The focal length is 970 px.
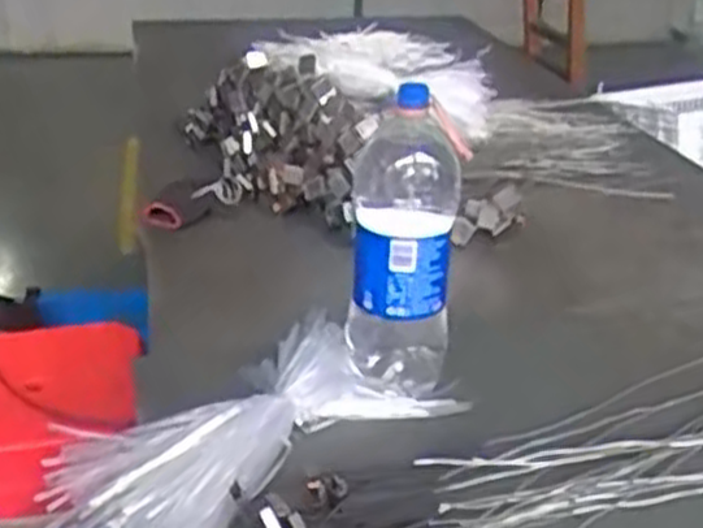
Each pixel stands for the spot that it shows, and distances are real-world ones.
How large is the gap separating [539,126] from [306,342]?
45.60 inches

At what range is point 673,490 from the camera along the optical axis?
901mm

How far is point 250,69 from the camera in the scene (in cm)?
168.0

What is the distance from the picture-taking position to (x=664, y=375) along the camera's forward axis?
1111mm

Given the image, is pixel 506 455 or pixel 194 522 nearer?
pixel 194 522

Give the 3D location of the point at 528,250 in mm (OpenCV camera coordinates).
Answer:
(308, -24, 1688)

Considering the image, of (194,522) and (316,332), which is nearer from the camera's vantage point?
(194,522)

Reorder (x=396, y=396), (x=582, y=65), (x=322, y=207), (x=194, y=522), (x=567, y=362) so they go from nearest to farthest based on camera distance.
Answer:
(x=194, y=522)
(x=396, y=396)
(x=567, y=362)
(x=322, y=207)
(x=582, y=65)

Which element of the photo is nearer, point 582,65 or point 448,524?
point 448,524

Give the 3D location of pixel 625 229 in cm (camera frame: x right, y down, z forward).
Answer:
(44.1, -5.5, 156.4)

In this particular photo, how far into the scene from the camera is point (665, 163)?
174.7 cm

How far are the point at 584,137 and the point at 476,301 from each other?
0.654m

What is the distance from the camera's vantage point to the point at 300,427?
969 millimetres

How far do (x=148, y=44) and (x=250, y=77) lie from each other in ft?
3.598

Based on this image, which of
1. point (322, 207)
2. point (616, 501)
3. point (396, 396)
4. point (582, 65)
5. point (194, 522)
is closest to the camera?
point (194, 522)

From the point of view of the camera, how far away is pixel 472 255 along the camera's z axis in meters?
1.459

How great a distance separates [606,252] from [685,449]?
2.217 ft

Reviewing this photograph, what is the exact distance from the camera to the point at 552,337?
1306 mm

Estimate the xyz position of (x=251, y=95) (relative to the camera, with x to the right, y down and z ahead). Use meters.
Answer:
(-0.167, -0.280, 1.605)

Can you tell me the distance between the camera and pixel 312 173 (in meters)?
1.435

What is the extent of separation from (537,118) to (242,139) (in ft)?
2.318

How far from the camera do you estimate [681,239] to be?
4.765ft

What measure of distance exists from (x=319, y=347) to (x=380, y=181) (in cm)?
20.0
